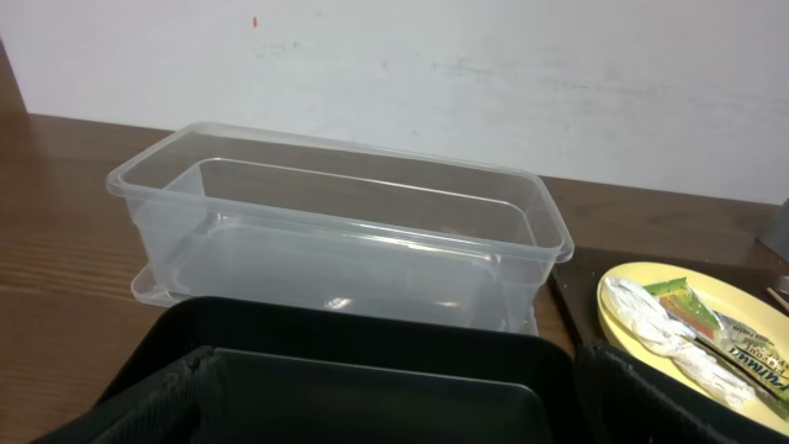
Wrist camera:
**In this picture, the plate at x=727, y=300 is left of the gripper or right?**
right

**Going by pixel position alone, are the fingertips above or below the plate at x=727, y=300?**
below

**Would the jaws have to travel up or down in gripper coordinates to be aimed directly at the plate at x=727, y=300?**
down

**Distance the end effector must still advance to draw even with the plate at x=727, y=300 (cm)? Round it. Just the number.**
24

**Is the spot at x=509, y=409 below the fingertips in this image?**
yes

